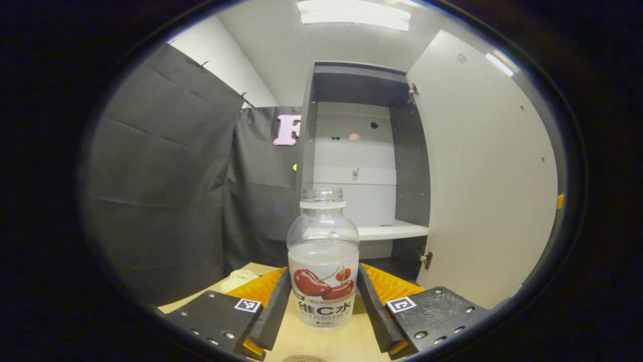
The scene depth at the grey cabinet near 359,85 is 546 millimetres.
The distance from the camera to pixel 225,126 is 1096 millimetres.
Looking through the camera, the pale yellow soft toy near 241,277 is about 432 millimetres away.
Between pixel 435,163 and pixel 212,204, the one that comes first in depth is pixel 435,163.
